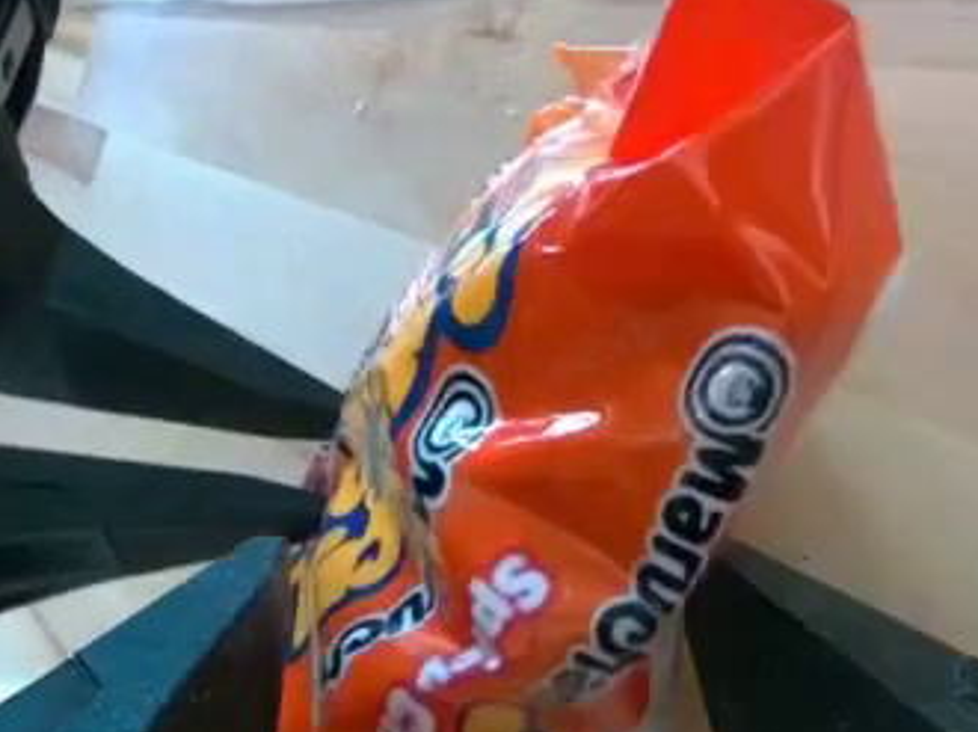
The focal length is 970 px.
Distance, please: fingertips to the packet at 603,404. The packet at 603,404 is 1.2 inches away.
